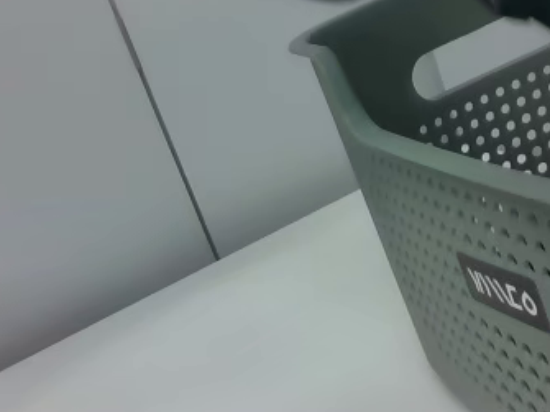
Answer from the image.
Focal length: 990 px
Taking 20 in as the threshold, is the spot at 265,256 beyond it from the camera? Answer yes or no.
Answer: Yes.
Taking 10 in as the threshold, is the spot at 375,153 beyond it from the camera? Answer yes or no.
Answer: Yes.
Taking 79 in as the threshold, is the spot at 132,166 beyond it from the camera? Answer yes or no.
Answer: No.
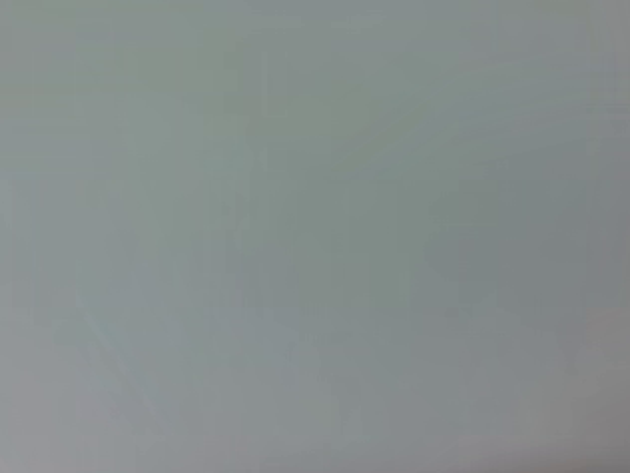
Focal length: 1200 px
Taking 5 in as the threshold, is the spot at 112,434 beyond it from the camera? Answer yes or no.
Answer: Yes.
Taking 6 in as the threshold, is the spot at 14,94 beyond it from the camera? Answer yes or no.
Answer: Yes.
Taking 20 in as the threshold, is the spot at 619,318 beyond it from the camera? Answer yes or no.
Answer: No.
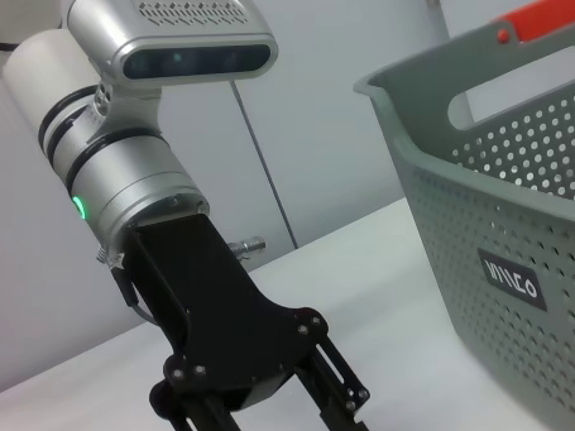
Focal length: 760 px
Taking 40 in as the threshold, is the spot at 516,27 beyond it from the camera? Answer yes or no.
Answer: No.
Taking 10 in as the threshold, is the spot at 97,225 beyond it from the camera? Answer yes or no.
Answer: Yes.
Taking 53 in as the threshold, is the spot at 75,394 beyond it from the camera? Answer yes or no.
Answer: No.
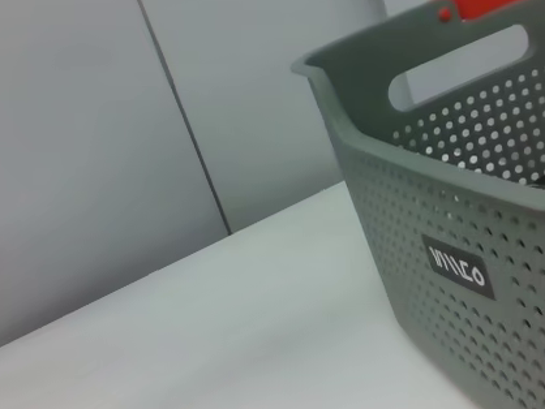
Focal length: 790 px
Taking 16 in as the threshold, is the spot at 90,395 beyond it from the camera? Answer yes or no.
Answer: Yes.
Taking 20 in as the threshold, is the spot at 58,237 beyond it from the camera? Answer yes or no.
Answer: Yes.
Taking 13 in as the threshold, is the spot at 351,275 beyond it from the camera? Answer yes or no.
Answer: Yes.
